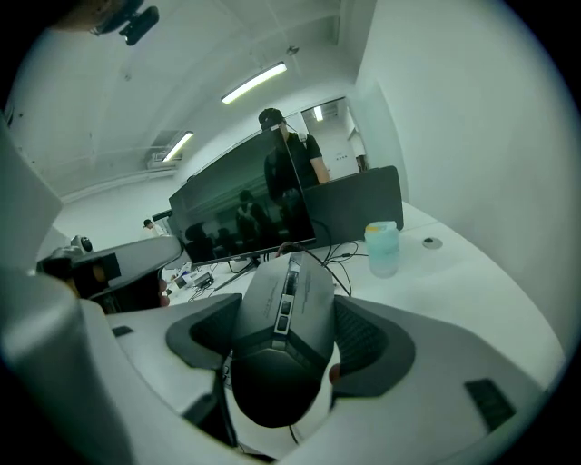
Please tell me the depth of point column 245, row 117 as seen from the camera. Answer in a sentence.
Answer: Point column 245, row 117 lies at roughly 2343 mm from the camera.
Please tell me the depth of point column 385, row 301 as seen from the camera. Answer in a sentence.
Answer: Point column 385, row 301 lies at roughly 247 mm from the camera.
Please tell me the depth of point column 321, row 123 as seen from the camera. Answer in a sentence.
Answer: Point column 321, row 123 lies at roughly 2351 mm from the camera.
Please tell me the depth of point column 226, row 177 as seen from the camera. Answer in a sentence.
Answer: Point column 226, row 177 lies at roughly 411 mm from the camera.
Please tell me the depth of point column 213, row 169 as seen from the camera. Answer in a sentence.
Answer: Point column 213, row 169 lies at roughly 416 mm from the camera.
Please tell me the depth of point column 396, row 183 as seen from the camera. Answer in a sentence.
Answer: Point column 396, row 183 lies at roughly 367 mm from the camera.
